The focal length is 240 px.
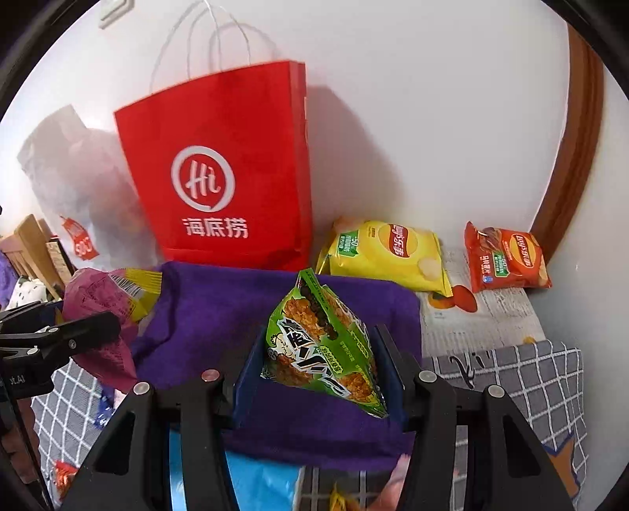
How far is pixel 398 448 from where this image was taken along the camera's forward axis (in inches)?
5.81

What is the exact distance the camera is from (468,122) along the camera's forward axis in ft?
0.847

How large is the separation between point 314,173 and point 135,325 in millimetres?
301

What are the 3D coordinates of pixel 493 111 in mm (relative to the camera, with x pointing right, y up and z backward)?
(260, 233, -234)

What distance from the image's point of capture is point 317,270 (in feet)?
1.030

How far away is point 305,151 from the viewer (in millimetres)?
264

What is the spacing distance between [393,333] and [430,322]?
2.76 inches

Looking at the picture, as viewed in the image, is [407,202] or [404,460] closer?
[404,460]

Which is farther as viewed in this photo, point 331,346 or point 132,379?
point 132,379

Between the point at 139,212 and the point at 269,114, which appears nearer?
the point at 269,114

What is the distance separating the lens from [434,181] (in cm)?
33.1

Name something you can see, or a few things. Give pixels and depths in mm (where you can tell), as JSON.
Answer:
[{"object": "orange-red chip bag", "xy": [503, 260], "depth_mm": 307}, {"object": "red paper bag", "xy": [220, 177], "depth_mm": 233}, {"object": "yellow chip bag", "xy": [389, 256], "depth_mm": 313}, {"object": "green snack packet", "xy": [322, 354], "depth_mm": 84}, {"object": "grey checked cloth", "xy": [523, 377]}]

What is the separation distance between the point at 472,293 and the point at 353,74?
0.354m

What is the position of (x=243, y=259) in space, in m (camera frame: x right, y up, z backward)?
(-0.099, 0.010, -0.306)

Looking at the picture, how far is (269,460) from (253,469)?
0.015m

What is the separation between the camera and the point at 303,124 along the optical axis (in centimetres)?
23.4

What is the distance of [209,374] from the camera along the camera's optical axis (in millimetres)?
74

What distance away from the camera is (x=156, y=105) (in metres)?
0.169
